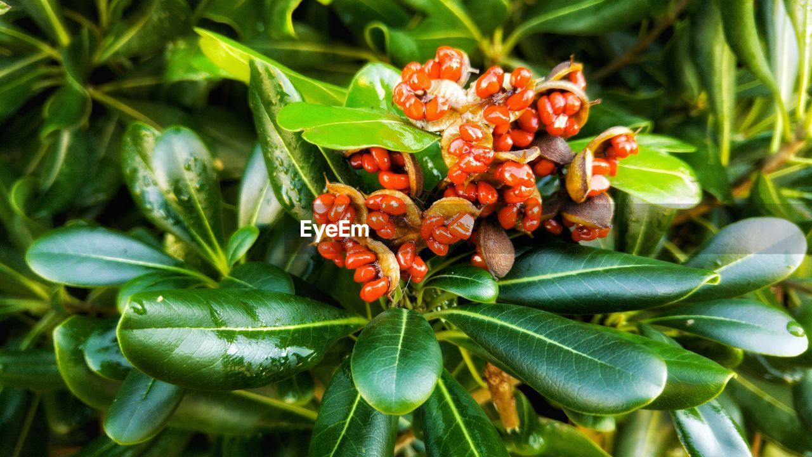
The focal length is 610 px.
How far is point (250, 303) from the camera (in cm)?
15.0
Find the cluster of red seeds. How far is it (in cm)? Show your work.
Location: (422, 84)
Endpoints: (403, 113), (457, 49)
Size in the image = √((457 - 403)² + (113 - 49)²) = 84 px
True size ≈ 2.1 cm
Depth = focal length · true size / size in the image = 610 · 2.1 / 84 = 15.2 cm
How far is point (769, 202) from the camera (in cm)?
22.5
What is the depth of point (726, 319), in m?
0.18
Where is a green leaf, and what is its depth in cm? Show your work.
Location: (228, 335)
Endpoints: (118, 337), (365, 323)
Size in the image = √((365 - 118)² + (337 - 323)²) = 247 px
True size ≈ 5.8 cm
Depth = focal length · true size / size in the image = 610 · 5.8 / 247 = 14.3 cm
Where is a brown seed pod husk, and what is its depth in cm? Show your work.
Location: (495, 248)
Endpoints: (484, 219), (505, 274)
Size in the image = √((505 - 484)² + (274 - 219)²) = 59 px
True size ≈ 1.6 cm
Depth = focal length · true size / size in the image = 610 · 1.6 / 59 = 16.5 cm
